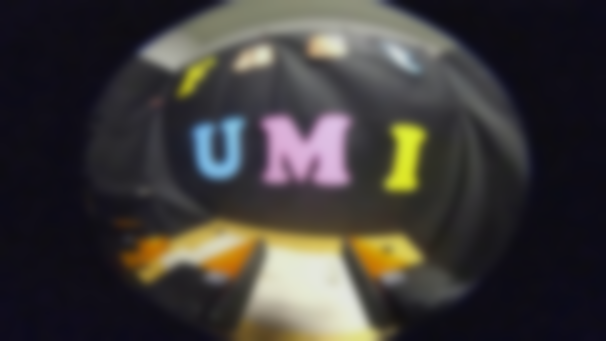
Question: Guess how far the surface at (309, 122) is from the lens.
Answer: approx. 54 cm

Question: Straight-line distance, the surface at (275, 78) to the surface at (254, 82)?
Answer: approx. 10 cm

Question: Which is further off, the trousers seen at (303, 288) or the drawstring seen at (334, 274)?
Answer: the drawstring

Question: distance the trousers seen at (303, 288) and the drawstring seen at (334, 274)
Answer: approx. 12 cm

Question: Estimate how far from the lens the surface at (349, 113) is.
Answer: approx. 51 cm

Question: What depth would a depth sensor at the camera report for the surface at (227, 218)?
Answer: approx. 72 cm

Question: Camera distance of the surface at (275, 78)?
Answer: approx. 52 cm

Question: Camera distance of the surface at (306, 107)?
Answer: approx. 53 cm

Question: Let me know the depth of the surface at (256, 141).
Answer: approx. 59 cm

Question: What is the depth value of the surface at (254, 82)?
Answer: approx. 53 cm

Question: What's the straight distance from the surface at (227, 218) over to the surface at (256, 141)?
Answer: approx. 50 cm

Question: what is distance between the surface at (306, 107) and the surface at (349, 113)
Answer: approx. 17 cm

